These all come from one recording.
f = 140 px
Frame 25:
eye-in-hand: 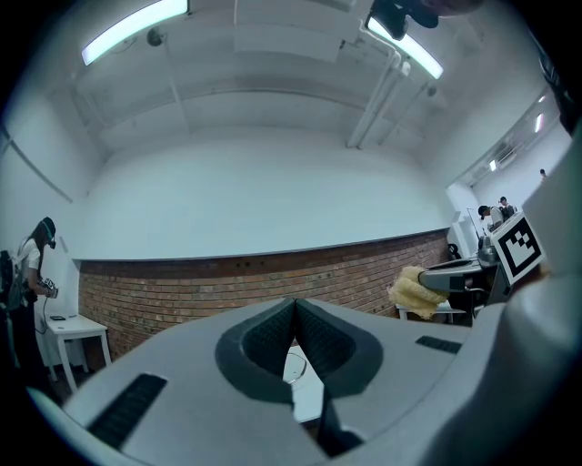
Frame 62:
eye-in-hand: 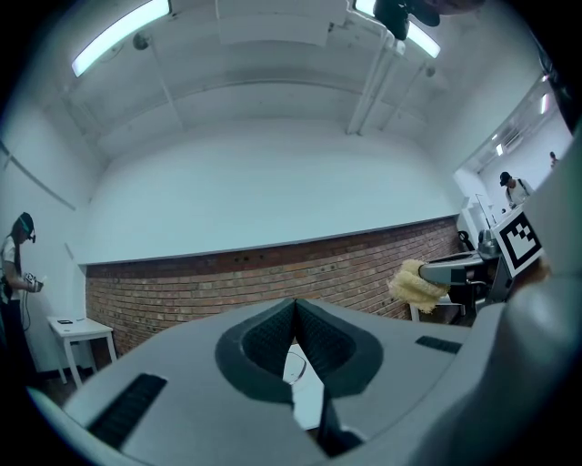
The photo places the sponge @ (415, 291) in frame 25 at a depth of 0.17 m.
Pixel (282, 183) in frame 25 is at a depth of 1.21 m.
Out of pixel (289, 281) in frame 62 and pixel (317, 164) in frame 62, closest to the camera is pixel (289, 281) in frame 62.
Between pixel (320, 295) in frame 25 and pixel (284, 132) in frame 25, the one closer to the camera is pixel (320, 295) in frame 25.
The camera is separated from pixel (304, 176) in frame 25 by 1.30 m.
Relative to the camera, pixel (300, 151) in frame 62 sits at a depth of 1.28 m.
